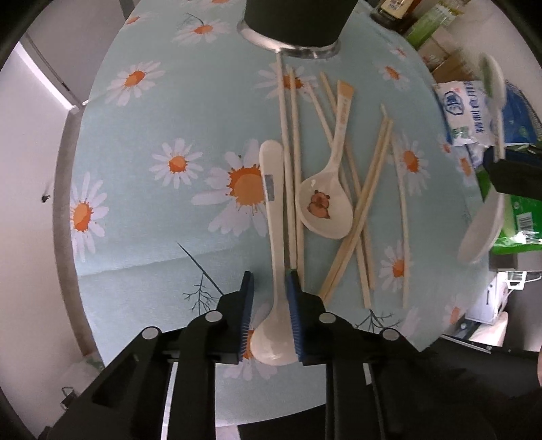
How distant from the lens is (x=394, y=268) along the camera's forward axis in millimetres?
147

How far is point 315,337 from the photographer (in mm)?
71

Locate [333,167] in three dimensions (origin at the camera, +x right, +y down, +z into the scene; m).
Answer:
(0.044, -0.043, 0.143)

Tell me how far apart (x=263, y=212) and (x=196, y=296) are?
2.74 inches

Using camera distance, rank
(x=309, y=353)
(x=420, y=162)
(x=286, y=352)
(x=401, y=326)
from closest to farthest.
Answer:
(x=309, y=353) → (x=286, y=352) → (x=401, y=326) → (x=420, y=162)

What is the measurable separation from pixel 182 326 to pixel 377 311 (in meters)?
0.145

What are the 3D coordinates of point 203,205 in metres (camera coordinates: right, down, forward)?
(-0.044, -0.013, 0.129)

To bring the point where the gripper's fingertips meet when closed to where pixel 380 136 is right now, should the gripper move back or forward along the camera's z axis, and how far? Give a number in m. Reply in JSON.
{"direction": "forward", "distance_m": 0.028}

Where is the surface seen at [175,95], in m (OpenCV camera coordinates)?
(-0.079, -0.106, 0.133)

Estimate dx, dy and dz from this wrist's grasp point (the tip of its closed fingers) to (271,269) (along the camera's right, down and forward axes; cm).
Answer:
(0.0, -0.7, 0.1)

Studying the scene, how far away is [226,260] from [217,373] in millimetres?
84

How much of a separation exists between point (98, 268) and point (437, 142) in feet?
1.164

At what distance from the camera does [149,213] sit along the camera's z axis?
0.122 meters

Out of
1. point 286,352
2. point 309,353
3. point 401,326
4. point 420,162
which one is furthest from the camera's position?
point 420,162

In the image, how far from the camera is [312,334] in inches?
2.86

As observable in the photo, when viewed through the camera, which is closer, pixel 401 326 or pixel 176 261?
pixel 176 261

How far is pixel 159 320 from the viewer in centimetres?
11.6

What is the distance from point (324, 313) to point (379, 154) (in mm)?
141

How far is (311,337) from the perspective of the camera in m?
0.071

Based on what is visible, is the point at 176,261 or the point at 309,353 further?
the point at 176,261

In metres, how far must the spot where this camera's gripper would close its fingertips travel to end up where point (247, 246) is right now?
0.027

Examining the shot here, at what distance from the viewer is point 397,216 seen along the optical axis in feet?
0.500

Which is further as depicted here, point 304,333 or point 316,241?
point 316,241

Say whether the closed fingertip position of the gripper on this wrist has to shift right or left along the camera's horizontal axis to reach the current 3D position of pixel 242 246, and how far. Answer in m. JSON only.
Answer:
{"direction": "left", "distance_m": 0.019}

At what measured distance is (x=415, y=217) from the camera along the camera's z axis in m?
0.156

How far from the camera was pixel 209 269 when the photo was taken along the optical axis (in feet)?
0.411

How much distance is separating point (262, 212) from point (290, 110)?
0.281ft
